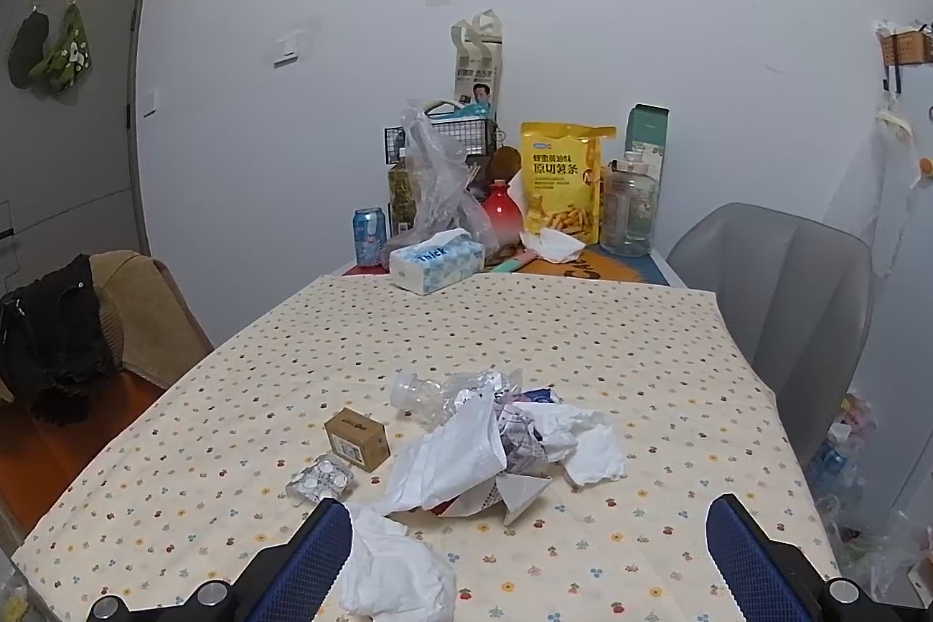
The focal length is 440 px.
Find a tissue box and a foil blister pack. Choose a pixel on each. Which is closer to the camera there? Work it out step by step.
Tissue box: pixel (438, 260), depth ≈ 66.1 cm
Foil blister pack: pixel (321, 479), depth ≈ 28.3 cm
Depths: 28.3 < 66.1
Closer: foil blister pack
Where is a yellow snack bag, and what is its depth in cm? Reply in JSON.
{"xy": [563, 183], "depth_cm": 89.1}
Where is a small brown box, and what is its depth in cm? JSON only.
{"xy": [357, 438], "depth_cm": 31.5}
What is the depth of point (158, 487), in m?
0.279
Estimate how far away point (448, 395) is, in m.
0.358
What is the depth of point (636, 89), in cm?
94.0
